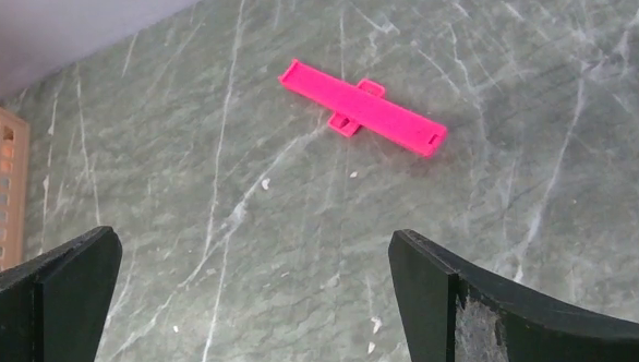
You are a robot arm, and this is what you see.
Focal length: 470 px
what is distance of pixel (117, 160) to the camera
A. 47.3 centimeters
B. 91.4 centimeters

A.

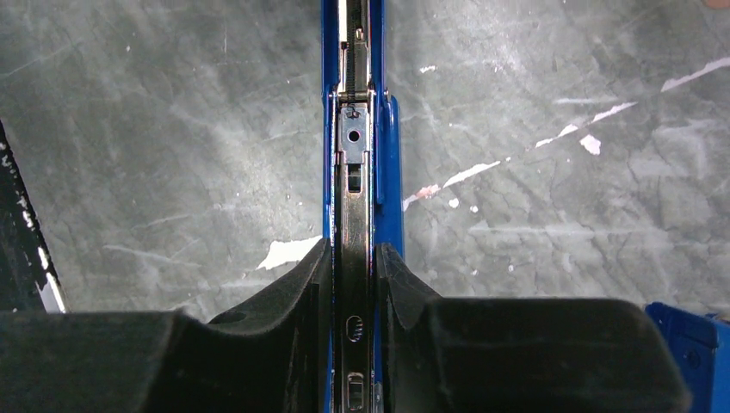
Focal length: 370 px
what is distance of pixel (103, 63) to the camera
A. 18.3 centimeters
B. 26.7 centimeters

A.

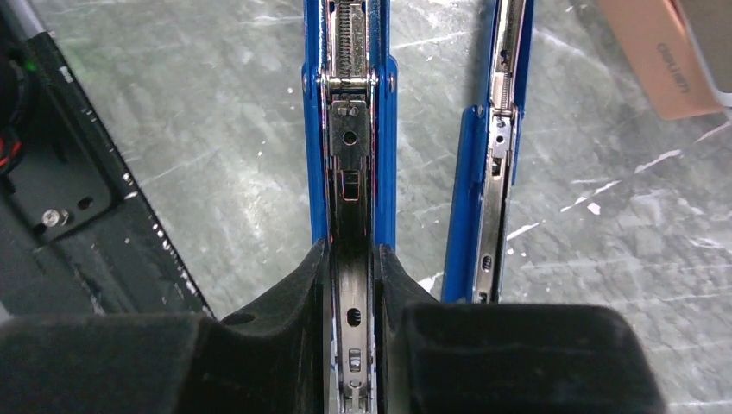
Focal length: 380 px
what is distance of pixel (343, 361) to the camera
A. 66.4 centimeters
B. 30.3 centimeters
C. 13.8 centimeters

C.

